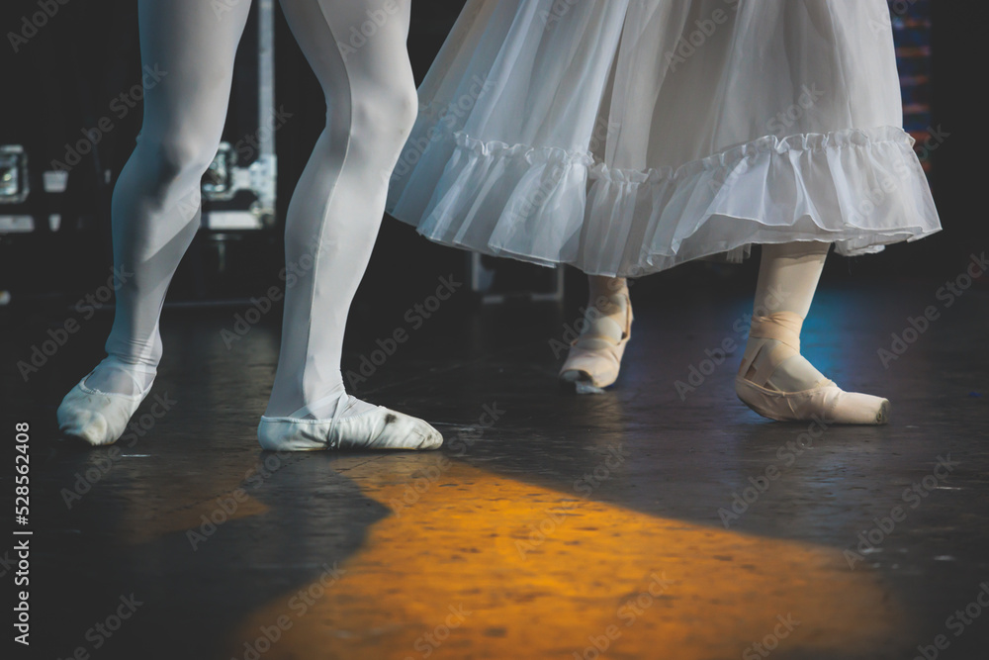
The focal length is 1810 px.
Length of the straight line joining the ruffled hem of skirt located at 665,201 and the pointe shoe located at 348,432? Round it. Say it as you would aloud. sixty-three centimetres
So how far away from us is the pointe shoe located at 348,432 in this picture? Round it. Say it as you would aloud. two hundred forty-eight centimetres
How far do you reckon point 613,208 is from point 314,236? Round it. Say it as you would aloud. fifty-seven centimetres
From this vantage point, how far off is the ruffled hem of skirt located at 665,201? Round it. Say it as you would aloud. two hundred seventy-six centimetres
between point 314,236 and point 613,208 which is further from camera point 613,208
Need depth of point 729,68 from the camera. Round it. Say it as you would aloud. two hundred seventy-one centimetres
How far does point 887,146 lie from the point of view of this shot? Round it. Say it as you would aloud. two hundred sixty-six centimetres
